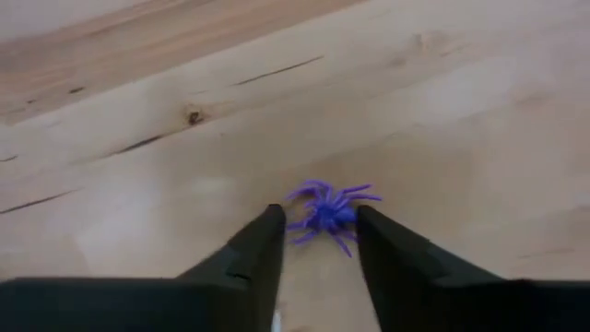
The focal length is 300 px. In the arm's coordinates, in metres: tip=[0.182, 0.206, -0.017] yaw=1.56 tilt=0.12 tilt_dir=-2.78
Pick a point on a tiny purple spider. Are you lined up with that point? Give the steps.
Tiny purple spider: at (331, 211)
Going straight down, the gripper lands at: (324, 220)
Error right in the image ≈ 0.002 m
Error up in the image ≈ 0.006 m
Image right, in the arm's axes = (cos(yaw), sin(yaw)) = (cos(1.56), sin(1.56)) = (0.011, 1.000)
Image up, in the arm's axes = (-sin(yaw), cos(yaw)) = (-1.000, 0.011)
Move = error right × image right + error up × image up = 0.002 × (0.011, 1.000) + 0.006 × (-1.000, 0.011) = (-0.006, 0.002) m
New position = tip + move = (0.182, 0.206) + (-0.006, 0.002) = (0.176, 0.208) m
Distance to move = √((-0.006)² + 0.002²) = 0.006 m
Lined up (within 0.02 m)? 0.006 < 0.02, so yes
